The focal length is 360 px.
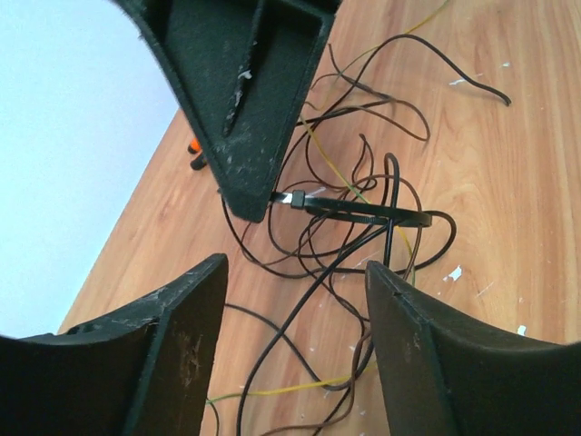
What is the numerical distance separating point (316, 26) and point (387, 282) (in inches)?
3.48

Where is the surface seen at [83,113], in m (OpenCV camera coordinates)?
(-0.352, -0.178, 0.582)

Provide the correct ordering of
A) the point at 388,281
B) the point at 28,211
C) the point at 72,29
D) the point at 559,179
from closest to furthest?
1. the point at 388,281
2. the point at 559,179
3. the point at 28,211
4. the point at 72,29

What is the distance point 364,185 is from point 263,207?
0.151m

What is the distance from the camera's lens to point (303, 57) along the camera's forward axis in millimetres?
128

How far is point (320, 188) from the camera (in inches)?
12.10

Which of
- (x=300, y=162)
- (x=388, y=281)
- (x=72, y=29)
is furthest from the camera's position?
(x=72, y=29)

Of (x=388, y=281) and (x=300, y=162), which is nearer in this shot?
(x=388, y=281)

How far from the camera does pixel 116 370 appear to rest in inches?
2.42

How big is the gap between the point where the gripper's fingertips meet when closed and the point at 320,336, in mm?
102

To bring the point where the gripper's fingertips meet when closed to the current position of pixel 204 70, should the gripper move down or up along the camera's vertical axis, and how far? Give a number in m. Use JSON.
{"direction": "up", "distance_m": 0.073}

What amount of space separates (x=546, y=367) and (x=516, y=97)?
0.240m

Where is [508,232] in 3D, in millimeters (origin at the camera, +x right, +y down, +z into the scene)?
(116, 6, 192)

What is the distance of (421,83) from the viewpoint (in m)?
0.295

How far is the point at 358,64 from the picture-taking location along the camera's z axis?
0.370 m

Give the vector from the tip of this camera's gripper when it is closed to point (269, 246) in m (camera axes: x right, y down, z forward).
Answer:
(-0.023, 0.004, 0.161)

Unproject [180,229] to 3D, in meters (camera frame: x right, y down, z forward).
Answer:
(-0.140, 0.010, 0.428)

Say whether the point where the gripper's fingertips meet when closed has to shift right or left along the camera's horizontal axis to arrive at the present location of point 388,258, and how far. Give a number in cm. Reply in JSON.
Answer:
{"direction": "right", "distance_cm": 4.4}

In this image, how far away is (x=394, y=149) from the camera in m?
0.276

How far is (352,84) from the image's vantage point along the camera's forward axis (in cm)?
35.3

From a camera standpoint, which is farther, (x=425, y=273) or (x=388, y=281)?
(x=425, y=273)

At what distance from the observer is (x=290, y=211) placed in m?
0.317

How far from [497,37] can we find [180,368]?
31.2cm

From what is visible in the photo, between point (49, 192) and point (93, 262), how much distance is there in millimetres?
127

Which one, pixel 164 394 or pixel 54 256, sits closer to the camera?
pixel 164 394

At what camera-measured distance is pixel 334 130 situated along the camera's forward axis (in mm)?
337

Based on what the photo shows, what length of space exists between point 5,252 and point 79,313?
13.6 cm
